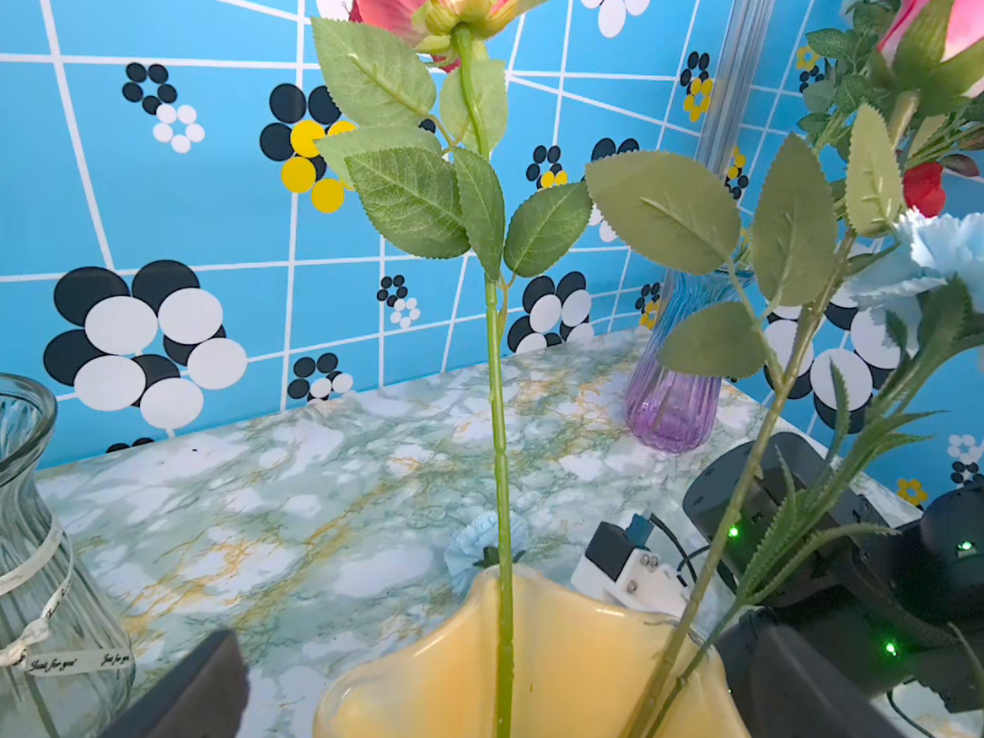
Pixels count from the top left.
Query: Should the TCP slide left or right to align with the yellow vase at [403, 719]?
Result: Left, that's it.
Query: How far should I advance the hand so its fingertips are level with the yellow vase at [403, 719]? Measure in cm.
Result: About 5.1 centimeters.
